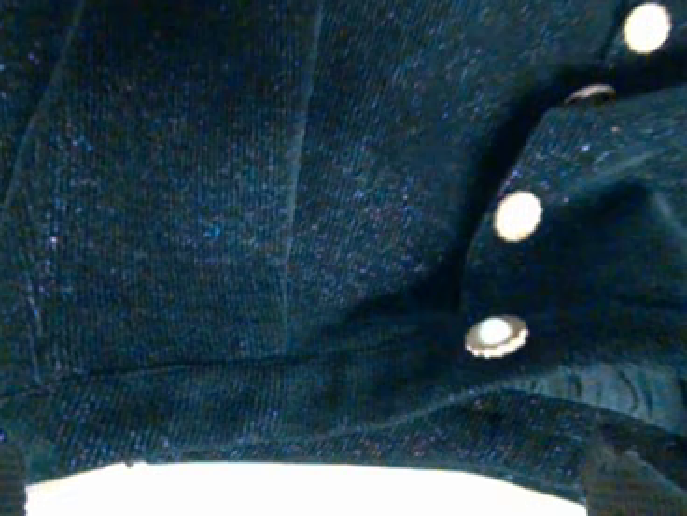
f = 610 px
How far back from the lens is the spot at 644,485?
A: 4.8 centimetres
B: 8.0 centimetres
B
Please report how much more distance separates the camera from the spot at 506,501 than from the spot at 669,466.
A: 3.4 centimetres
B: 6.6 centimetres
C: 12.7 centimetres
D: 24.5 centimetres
D
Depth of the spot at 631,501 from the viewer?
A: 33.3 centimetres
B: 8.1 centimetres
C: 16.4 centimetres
B
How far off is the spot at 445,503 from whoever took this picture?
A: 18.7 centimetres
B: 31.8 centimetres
B
